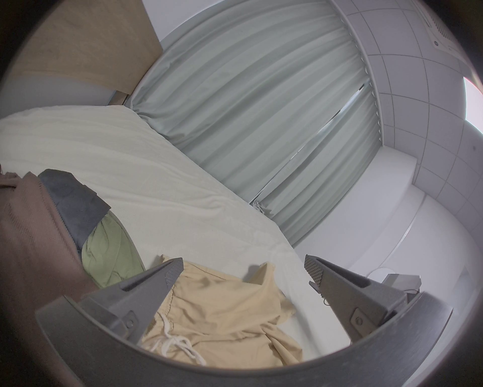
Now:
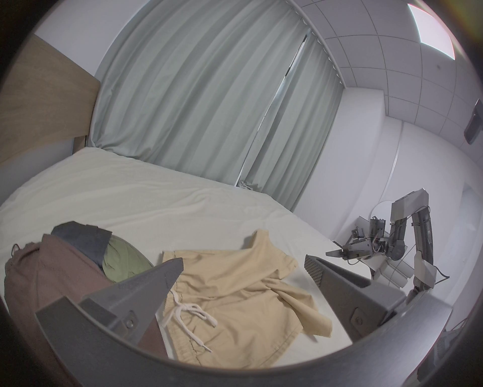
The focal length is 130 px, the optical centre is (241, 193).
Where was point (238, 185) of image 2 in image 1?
[251, 204]
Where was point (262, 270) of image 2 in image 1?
[265, 313]
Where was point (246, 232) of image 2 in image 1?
[251, 260]
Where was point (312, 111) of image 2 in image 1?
[346, 159]
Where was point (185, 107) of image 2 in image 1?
[233, 110]
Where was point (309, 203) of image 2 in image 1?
[312, 246]
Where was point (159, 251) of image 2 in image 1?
[157, 252]
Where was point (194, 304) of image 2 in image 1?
[184, 338]
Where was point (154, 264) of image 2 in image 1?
[147, 267]
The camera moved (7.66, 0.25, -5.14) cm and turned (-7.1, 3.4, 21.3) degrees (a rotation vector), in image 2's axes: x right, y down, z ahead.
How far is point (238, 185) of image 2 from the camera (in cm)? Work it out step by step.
Same point in image 1: (251, 204)
Lens distortion: small
With the camera's turn undone = (251, 204) rotated by (7.1, -3.4, -21.3) degrees = (244, 185)
Parallax in x = 244 − 238 = 6 px, too small to triangulate
Depth ≈ 150.7 cm
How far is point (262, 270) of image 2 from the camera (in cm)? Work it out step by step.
Same point in image 1: (265, 313)
Lens distortion: too large to triangulate
Depth ≈ 33.5 cm
